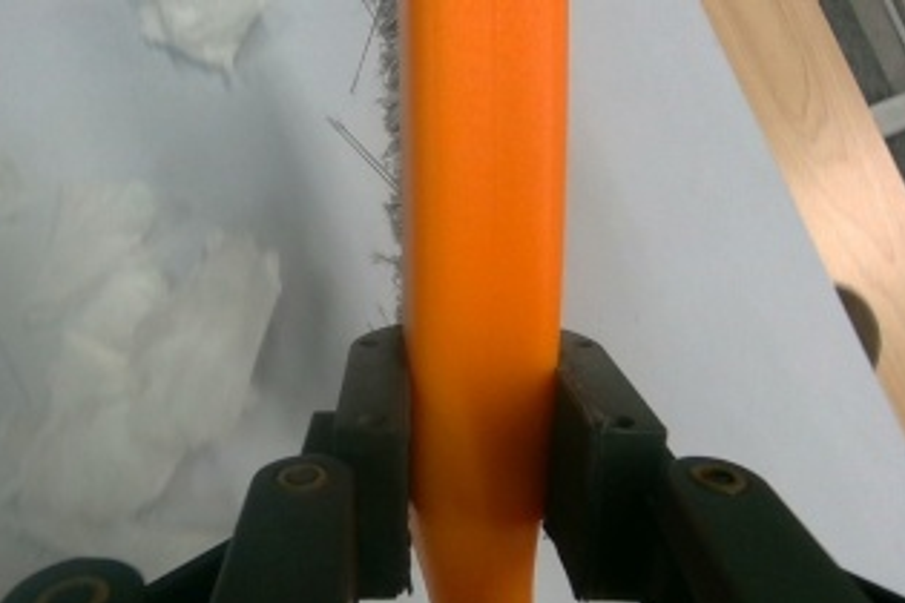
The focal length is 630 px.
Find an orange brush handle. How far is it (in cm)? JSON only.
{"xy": [481, 47], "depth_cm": 7.9}
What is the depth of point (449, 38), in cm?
7.9
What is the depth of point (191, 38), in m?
0.20
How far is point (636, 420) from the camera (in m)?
0.08
